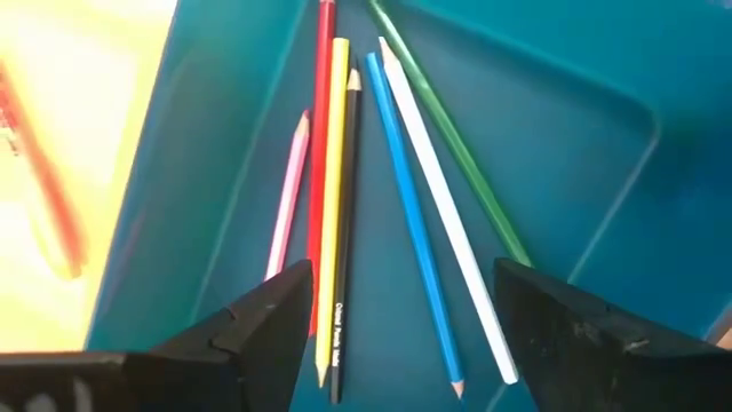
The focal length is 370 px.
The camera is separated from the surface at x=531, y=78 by 0.159 metres.
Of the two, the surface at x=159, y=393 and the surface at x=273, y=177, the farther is the surface at x=273, y=177.
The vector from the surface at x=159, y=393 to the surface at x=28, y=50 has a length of 0.251 metres.
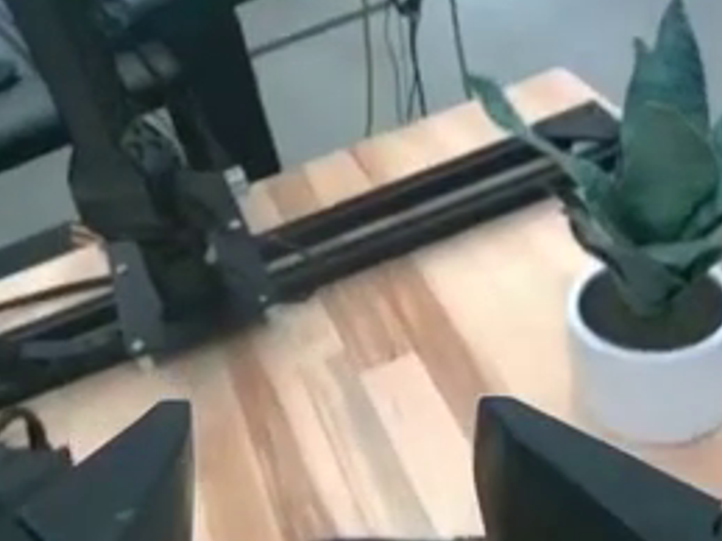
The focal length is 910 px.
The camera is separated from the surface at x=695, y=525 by 0.075 metres.
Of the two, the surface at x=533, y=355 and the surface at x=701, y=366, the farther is the surface at x=533, y=355.
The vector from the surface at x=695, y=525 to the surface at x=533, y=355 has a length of 0.572 metres.
